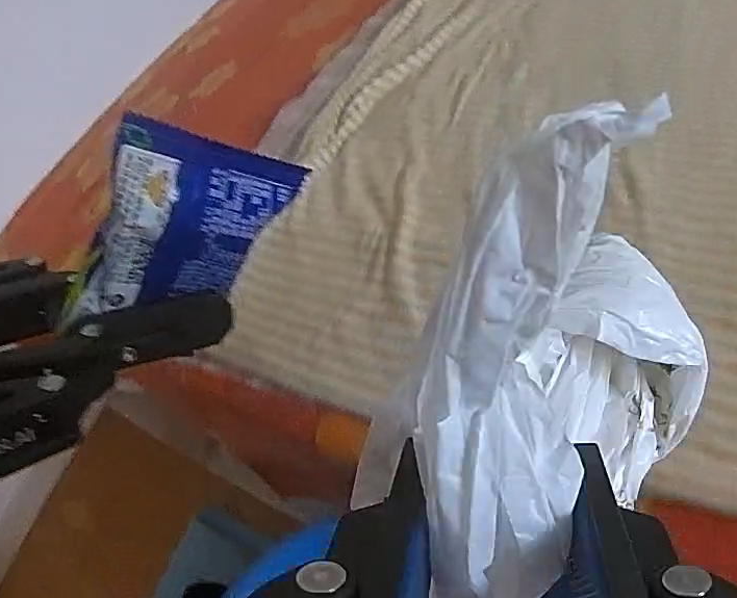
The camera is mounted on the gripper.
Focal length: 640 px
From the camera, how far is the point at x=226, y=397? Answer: 36.1 centimeters
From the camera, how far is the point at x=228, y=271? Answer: 19.9 centimeters
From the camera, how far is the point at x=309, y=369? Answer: 33.4 centimeters
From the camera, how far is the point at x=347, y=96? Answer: 48.9 centimeters
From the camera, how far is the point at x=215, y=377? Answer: 37.4 centimeters
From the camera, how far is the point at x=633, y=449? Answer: 13.8 centimeters
